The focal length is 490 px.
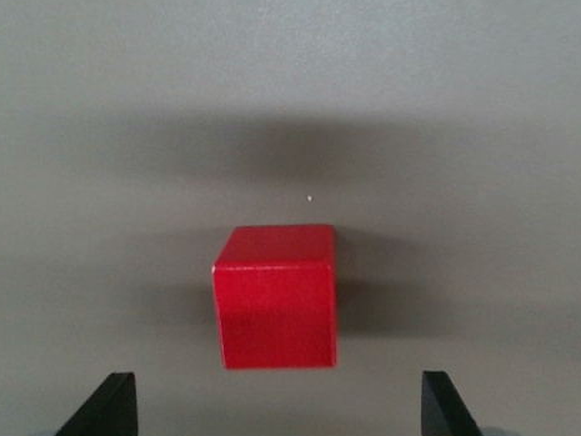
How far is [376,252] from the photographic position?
0.790 ft

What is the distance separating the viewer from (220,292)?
201 millimetres

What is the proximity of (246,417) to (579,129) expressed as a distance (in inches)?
8.94

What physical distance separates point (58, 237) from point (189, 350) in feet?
0.29

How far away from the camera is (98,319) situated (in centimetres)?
26.2

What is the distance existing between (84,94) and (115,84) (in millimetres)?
16

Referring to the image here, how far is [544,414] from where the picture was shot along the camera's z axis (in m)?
0.26

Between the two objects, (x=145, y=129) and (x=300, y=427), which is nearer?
(x=145, y=129)

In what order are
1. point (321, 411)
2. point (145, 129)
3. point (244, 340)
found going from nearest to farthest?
point (244, 340) → point (145, 129) → point (321, 411)

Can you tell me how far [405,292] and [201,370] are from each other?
11.7 centimetres

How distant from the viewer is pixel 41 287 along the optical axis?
0.848ft

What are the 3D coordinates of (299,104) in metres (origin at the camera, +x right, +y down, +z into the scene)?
(0.004, -0.052, 0.221)

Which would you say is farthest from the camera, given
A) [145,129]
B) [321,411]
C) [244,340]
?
[321,411]

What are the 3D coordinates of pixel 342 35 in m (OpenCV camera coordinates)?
(0.023, -0.081, 0.210)

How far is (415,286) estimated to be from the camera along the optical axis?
0.24 metres

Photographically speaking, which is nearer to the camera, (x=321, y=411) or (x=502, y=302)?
(x=502, y=302)

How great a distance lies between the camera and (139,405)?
0.28m

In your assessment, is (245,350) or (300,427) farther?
(300,427)

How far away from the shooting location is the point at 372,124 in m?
0.22

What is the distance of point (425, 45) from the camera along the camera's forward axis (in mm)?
209

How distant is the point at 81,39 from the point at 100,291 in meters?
0.12

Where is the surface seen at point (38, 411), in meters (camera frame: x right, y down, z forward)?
(-0.143, 0.110, 0.283)

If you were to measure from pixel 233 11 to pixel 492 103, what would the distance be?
12.4 centimetres
